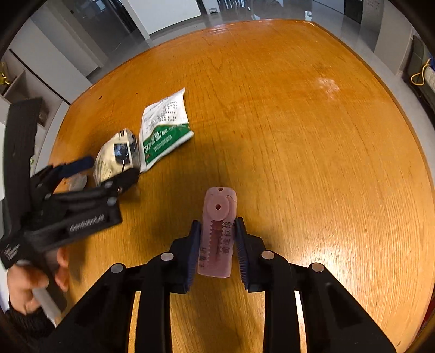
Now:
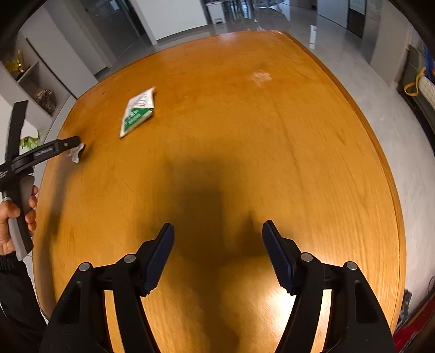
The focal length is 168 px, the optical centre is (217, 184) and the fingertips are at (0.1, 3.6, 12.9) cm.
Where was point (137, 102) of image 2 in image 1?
[162, 115]
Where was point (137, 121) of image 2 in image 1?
[168, 147]
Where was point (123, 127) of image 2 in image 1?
[143, 155]
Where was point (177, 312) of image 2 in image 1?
out of view
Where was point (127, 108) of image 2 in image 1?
[145, 123]
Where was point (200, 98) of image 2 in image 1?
[264, 111]
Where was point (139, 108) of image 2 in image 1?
[168, 125]
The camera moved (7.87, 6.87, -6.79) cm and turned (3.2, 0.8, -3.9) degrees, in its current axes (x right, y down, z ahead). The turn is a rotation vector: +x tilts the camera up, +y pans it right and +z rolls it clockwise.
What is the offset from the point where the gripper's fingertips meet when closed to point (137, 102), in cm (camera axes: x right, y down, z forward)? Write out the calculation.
Match in image 1: (162, 115)
Lens distortion: too large to triangulate
Depth ~ 24.1 cm
Right of the camera ~ -14.0 cm
Down from the camera ~ -14.3 cm
Offset = (right, down, depth) - fingertips = (-14.0, -14.3, 24.1) - (0.1, 3.6, 12.9) = (-14.1, -17.9, 11.2) cm
Would closing now pinch that exact spot? no
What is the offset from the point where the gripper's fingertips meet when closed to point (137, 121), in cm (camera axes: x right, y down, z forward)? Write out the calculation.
Match in image 1: (168, 147)
Lens distortion: too large to triangulate
Depth ~ 23.0 cm
Right of the camera ~ -12.7 cm
Down from the camera ~ -10.0 cm
Offset = (right, down, depth) - fingertips = (-12.7, -10.0, 23.0) - (0.1, 3.6, 12.9) = (-12.8, -13.6, 10.1) cm
Would closing now pinch that exact spot? no
